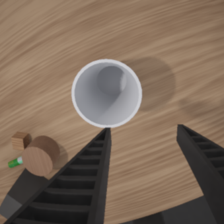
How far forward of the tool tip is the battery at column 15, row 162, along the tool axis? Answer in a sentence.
Along the gripper's pointing direction, the battery at column 15, row 162 lies ahead of the fingertips by 14.8 cm.
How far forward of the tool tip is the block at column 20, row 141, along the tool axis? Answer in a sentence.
Along the gripper's pointing direction, the block at column 20, row 141 lies ahead of the fingertips by 13.7 cm.
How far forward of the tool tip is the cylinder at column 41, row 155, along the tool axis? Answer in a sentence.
Along the gripper's pointing direction, the cylinder at column 41, row 155 lies ahead of the fingertips by 11.8 cm.
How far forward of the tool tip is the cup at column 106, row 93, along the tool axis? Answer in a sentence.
Along the gripper's pointing direction, the cup at column 106, row 93 lies ahead of the fingertips by 15.7 cm.
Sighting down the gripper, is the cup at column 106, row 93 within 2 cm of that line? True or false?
False
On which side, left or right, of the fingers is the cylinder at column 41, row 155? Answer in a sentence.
To reach the cylinder at column 41, row 155, the hand has to go left.
